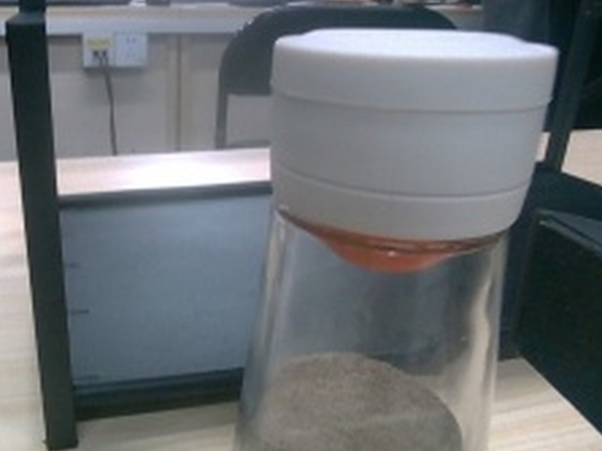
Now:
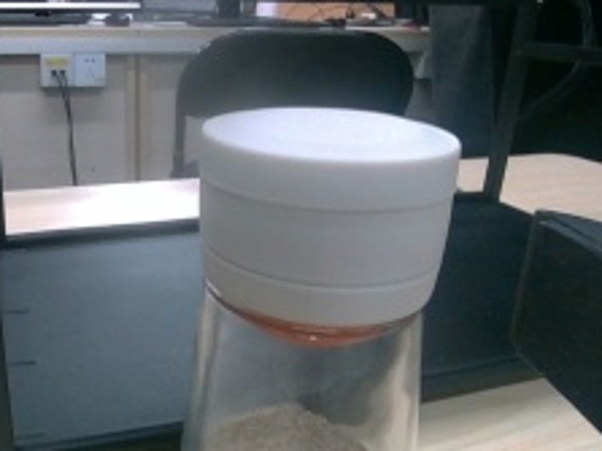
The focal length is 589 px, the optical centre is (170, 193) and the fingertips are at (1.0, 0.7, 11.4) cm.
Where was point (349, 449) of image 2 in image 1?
[416, 393]
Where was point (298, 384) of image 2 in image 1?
[364, 321]
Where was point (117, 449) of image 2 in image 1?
[173, 393]
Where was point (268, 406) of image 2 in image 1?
[329, 352]
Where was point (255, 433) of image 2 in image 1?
[317, 375]
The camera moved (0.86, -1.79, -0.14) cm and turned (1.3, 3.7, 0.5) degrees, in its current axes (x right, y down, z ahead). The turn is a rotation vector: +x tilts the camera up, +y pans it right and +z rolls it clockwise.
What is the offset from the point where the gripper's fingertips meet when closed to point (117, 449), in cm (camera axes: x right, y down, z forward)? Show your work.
Match in image 1: (173, 393)
Lens distortion: small
With the camera's turn undone = (173, 393) rotated by (-1.3, -3.7, -0.5) degrees = (137, 409)
Parallax in y = 409 − 449 = -40 px
Pixels from centre = 409 − 193 = 216 px
Depth = (focal length × move down − pixels from centre × move ahead) ÷ parallax = (589 × (-1.79) − 216 × (-0.14)) ÷ (-40) = (-1054.31 − (-30.24)) ÷ (-40) = -1024.07 ÷ (-40) = 25.6 cm
Right of the camera = (x − centre x) × depth ÷ focal length = (117 − 170) × 25.6 ÷ 589 = -2.3 cm
Down from the camera = (y − centre y) × depth ÷ focal length = (449 − 193) × 25.6 ÷ 589 = 11.1 cm
From the fingertips = (right, down, depth) − fingertips = (-2.3, 11.1, 25.6) − (1.0, 0.7, 11.4) = (-3.3, 10.4, 14.2) cm
If I closed now, would that point be between the fingertips? no
